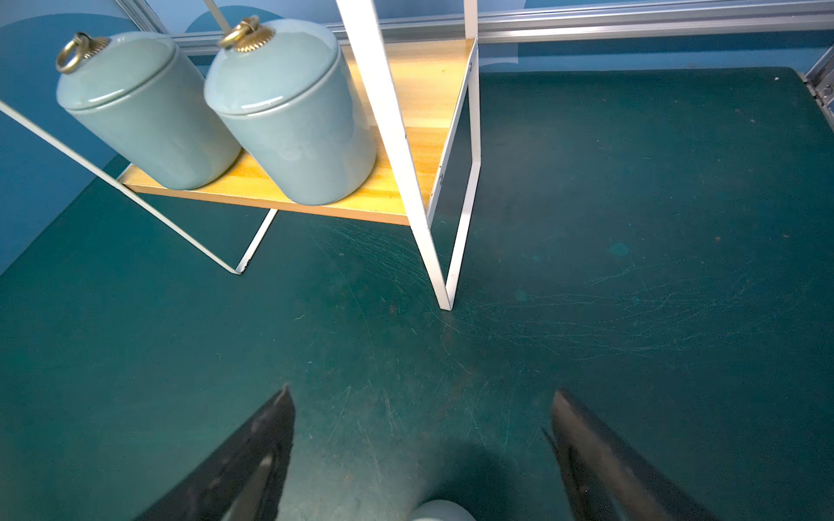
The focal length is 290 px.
**Horizontal alignment with the lid at x=276, y=57 requires moving which way, left or right?**
Left.

**Sideways move to line up with the grey-blue tea canister at x=128, y=84, please. [cm] Round it. Say it as you would aloud.**
Left: eighteen centimetres.

**Which way should the end effector shift to line up with the shelf leg at x=79, y=159, left or right?**
Left.

**In the wrist image, what vertical offset does the lid at x=276, y=57 have from the end effector's pointing axis (cm)? Round it. Say it as you would aloud.**
Up: ten centimetres.

**From the fingertips, how far forward (along the gripper axis) is the shelf leg at x=79, y=159 (cm)? Round it. Say it as you would aloud.**
Eighteen centimetres.

**Teleop check: in the wrist view, should I jog up or down to line up with the grey-blue tea canister at x=128, y=84, and how far (cm)? Round it. Say it as you would aloud.**
Up: nine centimetres.

